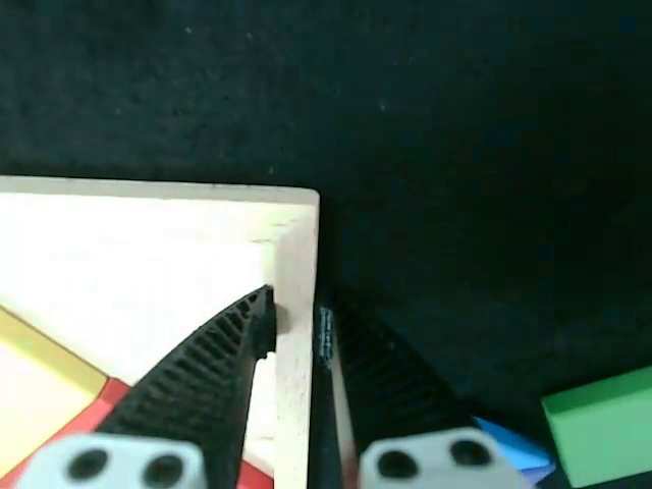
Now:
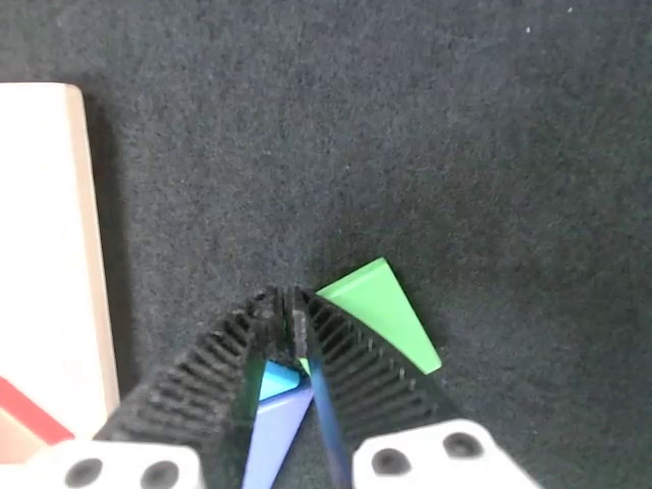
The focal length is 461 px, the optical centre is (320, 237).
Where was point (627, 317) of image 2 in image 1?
out of view
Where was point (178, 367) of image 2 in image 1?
on the gripper
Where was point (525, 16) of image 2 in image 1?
out of view
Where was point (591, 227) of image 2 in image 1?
out of view
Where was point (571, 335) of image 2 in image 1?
out of view
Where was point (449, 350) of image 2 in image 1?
out of view
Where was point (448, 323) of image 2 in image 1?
out of view
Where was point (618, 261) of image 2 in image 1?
out of view
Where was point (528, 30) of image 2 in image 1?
out of view
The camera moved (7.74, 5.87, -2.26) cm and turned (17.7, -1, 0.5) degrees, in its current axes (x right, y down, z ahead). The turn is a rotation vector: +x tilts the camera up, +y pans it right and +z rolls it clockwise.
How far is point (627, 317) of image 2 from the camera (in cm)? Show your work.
Match in image 1: out of view, so can't triangulate
Depth: about 13.4 cm
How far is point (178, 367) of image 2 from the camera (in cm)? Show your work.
Match in image 1: it moves with the camera, so can't triangulate
Depth: about 9.8 cm
